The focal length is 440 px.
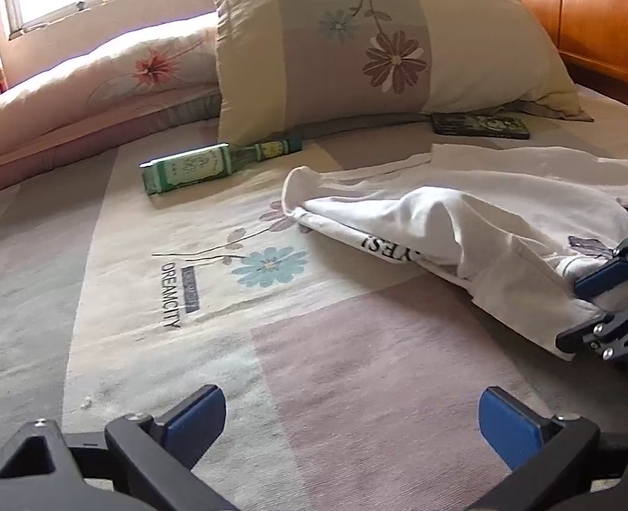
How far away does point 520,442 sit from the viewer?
0.109 meters

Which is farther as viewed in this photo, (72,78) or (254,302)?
(72,78)

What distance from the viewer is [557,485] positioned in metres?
0.062

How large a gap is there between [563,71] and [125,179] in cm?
81.8

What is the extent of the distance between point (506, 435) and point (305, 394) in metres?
0.199

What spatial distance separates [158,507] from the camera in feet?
0.213

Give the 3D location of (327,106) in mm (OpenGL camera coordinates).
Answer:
(18, 235, -671)

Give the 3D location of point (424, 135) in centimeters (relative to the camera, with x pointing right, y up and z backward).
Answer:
(17.1, 19.1, -66.5)

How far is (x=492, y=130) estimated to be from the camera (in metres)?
0.652

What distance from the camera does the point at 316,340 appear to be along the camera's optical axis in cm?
34.4

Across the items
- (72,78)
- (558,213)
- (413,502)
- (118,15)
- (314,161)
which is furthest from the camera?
(118,15)

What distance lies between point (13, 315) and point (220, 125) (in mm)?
418

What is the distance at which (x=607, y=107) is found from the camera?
752 mm

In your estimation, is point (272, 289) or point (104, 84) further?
point (104, 84)

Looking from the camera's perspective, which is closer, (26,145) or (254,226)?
(254,226)

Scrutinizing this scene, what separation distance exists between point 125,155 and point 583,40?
109.4cm

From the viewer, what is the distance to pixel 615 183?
0.483m

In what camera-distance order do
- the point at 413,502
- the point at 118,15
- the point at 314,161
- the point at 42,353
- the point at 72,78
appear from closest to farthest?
the point at 413,502
the point at 42,353
the point at 314,161
the point at 72,78
the point at 118,15

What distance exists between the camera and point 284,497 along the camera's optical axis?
23.8 centimetres

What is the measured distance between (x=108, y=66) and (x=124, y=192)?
1.018 ft

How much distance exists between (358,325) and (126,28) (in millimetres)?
2388

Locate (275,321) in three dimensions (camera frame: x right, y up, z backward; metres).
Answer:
(-0.033, -0.055, -0.369)

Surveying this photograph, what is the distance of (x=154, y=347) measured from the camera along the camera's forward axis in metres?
0.358
